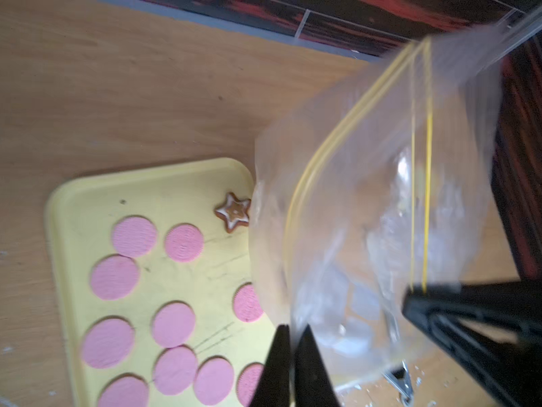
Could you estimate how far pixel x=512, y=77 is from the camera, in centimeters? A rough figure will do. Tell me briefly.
In camera coordinates, pixel x=512, y=77 has a depth of 50 centimeters.
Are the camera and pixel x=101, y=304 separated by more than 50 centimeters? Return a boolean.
False
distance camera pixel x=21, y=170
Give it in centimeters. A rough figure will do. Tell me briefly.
The distance between the lens and pixel x=21, y=170 is 26 centimeters.
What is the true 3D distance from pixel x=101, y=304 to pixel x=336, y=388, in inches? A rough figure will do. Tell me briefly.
The distance of pixel x=101, y=304 from pixel x=336, y=388 is about 12 inches.
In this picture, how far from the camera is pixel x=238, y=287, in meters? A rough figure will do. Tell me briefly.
The z-distance from the camera to pixel x=238, y=287 is 0.30 meters.
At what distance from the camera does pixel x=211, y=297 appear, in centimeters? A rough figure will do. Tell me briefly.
The distance between the lens and pixel x=211, y=297 is 29 centimeters.
